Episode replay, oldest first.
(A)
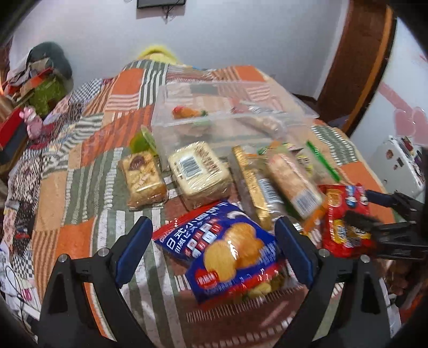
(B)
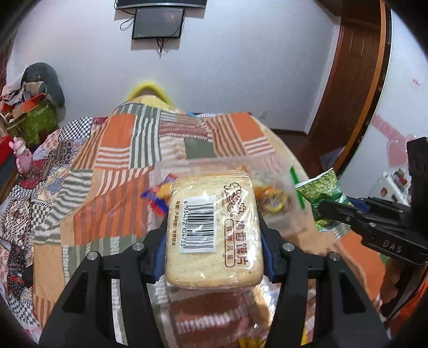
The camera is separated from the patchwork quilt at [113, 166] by 17.1 inches.
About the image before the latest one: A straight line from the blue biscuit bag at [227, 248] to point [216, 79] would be 25.5 inches long.
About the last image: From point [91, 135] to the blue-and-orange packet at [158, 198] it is 21.4 inches.
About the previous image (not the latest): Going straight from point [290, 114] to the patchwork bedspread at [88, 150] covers 15.0 inches.
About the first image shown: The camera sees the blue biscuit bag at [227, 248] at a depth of 3.9 inches.
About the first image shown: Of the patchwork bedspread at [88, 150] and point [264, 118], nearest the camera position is point [264, 118].
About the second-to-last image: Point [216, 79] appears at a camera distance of 23.1 inches.
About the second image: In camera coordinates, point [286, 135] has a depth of 80.6 inches.
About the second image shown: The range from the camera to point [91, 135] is 19.5 inches.
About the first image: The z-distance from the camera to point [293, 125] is 9.2 inches.
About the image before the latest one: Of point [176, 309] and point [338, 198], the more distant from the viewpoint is point [338, 198].
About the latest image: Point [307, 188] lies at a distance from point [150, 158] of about 17.4 inches.
